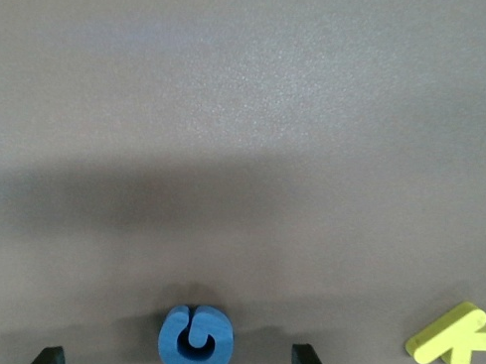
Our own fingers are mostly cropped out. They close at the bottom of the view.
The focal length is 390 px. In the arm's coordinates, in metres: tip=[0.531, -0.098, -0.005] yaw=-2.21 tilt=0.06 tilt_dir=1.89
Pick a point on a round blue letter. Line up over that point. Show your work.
Round blue letter: at (194, 343)
Where the gripper would land: (179, 351)
Gap right in the image: about 0.007 m
Gap up in the image: about 0.005 m
Image right, in the arm's axes = (cos(yaw), sin(yaw)) = (cos(-2.21), sin(-2.21)) = (-0.597, -0.803)
Image up, in the arm's axes = (-sin(yaw), cos(yaw)) = (0.803, -0.597)
Move = gap right * image right + gap up * image up = 0.007 * (-0.597, -0.803) + 0.005 * (0.803, -0.597) = (0.000, -0.009) m
Target = tip + move = (0.531, -0.098) + (0.000, -0.009) = (0.531, -0.107) m
Length of the move = sqrt(0.000^2 + (-0.009)^2) = 0.009 m
Already lined up (within 0.02 m)? 0.009 < 0.02, so yes
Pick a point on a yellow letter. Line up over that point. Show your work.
Yellow letter: at (459, 336)
Where the gripper would land: (179, 351)
Gap right in the image: about 0.115 m
Gap up in the image: about 0.010 m
Image right, in the arm's axes = (cos(yaw), sin(yaw)) = (cos(-2.21), sin(-2.21)) = (-0.597, -0.803)
Image up, in the arm's axes = (-sin(yaw), cos(yaw)) = (0.803, -0.597)
Move = gap right * image right + gap up * image up = 0.115 * (-0.597, -0.803) + 0.010 * (0.803, -0.597) = (-0.061, -0.098) m
Target = tip + move = (0.531, -0.098) + (-0.061, -0.098) = (0.470, -0.196) m
Length of the move = sqrt((-0.061)^2 + (-0.098)^2) = 0.115 m
Already lined up (within 0.02 m)? 0.115 >= 0.02, so no
